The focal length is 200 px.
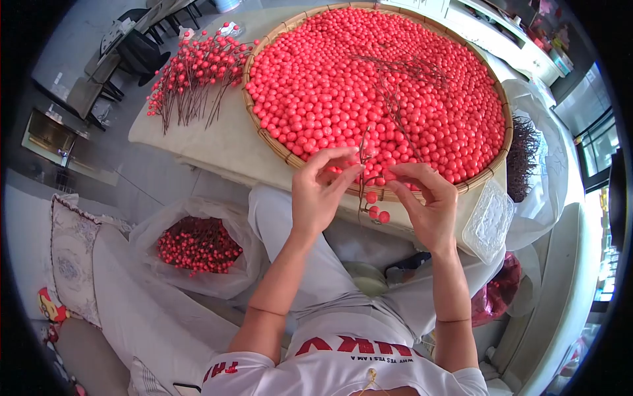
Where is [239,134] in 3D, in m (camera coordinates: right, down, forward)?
(-0.179, -0.155, 0.438)

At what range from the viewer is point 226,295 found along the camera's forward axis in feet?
2.018

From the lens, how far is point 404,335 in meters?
0.350

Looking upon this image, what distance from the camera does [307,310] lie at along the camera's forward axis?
0.455 meters

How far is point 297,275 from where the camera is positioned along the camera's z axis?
0.285 m

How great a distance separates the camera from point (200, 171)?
1.018 metres

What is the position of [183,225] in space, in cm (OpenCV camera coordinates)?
(-58.6, 11.4, 75.5)

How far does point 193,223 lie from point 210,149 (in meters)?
0.476

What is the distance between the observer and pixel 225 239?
790mm

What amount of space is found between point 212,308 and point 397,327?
667 mm

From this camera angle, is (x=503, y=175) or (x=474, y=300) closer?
(x=503, y=175)

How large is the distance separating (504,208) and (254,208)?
596mm

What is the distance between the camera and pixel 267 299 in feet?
0.981

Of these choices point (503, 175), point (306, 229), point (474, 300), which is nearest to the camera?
point (306, 229)

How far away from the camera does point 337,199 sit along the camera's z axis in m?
0.242

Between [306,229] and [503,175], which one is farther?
[503,175]

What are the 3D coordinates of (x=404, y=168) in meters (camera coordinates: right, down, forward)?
(0.101, -0.036, 0.214)

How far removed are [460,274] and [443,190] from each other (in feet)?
0.494

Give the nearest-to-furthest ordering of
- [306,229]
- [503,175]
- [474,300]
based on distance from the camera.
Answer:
1. [306,229]
2. [503,175]
3. [474,300]

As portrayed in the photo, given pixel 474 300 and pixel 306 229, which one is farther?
pixel 474 300

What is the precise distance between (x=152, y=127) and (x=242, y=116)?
39.0cm

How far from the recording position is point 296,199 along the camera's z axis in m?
0.244

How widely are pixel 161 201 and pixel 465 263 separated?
159.4cm
